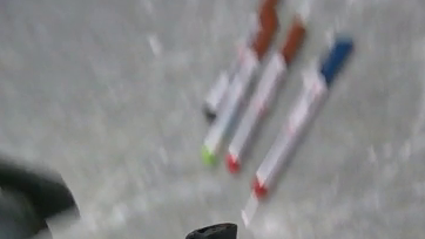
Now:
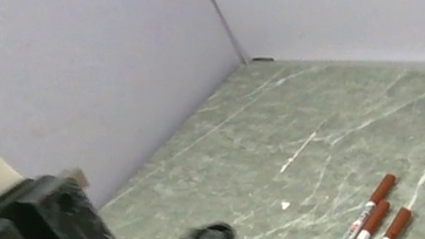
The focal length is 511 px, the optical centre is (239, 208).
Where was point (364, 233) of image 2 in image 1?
[251, 61]
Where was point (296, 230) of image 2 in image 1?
[170, 68]
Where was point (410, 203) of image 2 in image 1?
[303, 12]
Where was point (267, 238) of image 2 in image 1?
[136, 84]
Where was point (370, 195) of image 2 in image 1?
[253, 7]
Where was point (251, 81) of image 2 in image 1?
out of view
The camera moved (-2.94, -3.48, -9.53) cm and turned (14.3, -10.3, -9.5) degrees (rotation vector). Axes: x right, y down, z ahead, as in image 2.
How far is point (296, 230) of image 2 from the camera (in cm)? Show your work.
Match in image 1: (170, 68)
Lens distortion: small
Without the rotation = (170, 68) rotated by (-14.3, 10.3, 9.5) degrees = (276, 197)
Parallax in y = 197 - 230 = -33 px
Pixels from centre = 197 - 208 = -11 px
Depth = (focal length * move down - pixels from centre * move ahead) / parallax = (511 * (-3.48) - (-11) * (-9.53)) / (-33) = (-1778.28 - 104.83) / (-33) = -1883.11 / (-33) = 57.1 cm
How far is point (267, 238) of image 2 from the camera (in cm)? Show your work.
Match in image 1: (136, 84)
Lens distortion: small
Without the rotation = (136, 84) rotated by (-14.3, 10.3, 9.5) degrees = (241, 208)
Parallax in y = 208 - 238 = -30 px
Pixels from centre = 208 - 208 = 0 px
Depth = (focal length * move down - pixels from centre * move ahead) / parallax = (511 * (-3.48) - 0 * (-9.53)) / (-30) = (-1778.28 - 0) / (-30) = -1778.28 / (-30) = 59.3 cm
